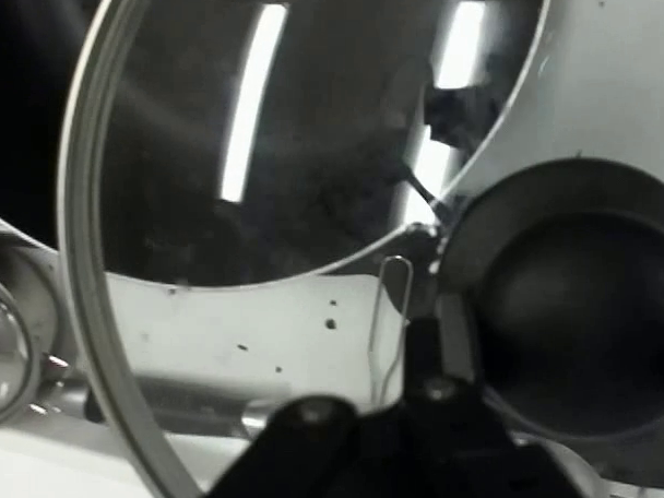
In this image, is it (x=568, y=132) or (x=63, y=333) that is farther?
(x=63, y=333)

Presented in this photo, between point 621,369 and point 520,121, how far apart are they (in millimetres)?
229

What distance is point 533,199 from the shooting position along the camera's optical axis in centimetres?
16.5

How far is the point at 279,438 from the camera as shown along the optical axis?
4.51 inches

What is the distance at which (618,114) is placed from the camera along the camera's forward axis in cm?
35.0

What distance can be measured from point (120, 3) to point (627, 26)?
0.743ft

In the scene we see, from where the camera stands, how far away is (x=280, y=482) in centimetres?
10.5

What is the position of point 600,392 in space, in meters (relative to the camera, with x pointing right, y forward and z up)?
(0.052, 0.151, -0.028)

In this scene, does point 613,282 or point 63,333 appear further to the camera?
point 63,333

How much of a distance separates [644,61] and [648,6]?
0.023 m

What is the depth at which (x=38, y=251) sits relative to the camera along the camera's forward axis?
426mm

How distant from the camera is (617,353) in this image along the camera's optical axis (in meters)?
0.149

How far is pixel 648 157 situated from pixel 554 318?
0.760 ft

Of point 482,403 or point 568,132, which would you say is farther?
point 568,132

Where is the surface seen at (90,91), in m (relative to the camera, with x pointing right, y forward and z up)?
(-0.059, 0.209, 0.039)

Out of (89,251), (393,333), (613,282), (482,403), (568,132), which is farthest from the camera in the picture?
(393,333)

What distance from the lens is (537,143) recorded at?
363 mm

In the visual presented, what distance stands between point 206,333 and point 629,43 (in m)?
0.252

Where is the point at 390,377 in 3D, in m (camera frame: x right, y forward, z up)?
(0.031, 0.417, -0.067)

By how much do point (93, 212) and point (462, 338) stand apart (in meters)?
0.115

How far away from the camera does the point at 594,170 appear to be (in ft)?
0.550

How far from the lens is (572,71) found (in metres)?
0.349

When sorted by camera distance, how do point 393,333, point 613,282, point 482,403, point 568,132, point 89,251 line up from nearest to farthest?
point 482,403 < point 613,282 < point 89,251 < point 568,132 < point 393,333
